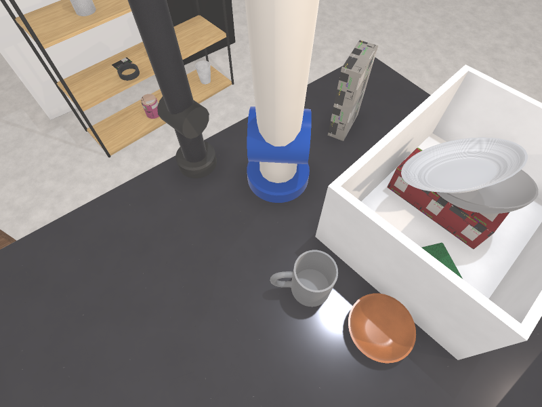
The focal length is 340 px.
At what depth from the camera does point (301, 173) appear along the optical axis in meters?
0.684

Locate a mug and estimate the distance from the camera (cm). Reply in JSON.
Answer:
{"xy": [312, 276], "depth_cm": 60.5}

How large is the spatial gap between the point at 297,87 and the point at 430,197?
357mm

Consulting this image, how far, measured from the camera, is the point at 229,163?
740 mm

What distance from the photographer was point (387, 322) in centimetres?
56.4

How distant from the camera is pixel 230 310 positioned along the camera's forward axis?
1.896ft

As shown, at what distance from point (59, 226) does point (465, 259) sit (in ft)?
2.506

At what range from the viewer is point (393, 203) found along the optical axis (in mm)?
686

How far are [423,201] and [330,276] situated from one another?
0.793 feet

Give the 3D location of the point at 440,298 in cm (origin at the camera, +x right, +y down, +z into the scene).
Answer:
(23.2, 13.0, 47.0)

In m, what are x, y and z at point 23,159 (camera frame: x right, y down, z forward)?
(-1.284, -0.227, 1.776)

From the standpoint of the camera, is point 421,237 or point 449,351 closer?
point 449,351

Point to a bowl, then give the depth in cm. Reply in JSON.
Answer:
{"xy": [382, 327], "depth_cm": 56.0}

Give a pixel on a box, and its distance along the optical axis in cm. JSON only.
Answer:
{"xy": [351, 89], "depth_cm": 65.5}

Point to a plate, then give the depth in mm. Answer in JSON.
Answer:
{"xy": [464, 165], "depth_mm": 558}

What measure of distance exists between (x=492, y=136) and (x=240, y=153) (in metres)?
0.515

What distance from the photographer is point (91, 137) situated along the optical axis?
1.857m

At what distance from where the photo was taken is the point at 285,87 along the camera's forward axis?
418 millimetres

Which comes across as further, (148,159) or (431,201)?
(148,159)

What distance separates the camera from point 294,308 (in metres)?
0.579

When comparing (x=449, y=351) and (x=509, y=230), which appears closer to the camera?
(x=449, y=351)
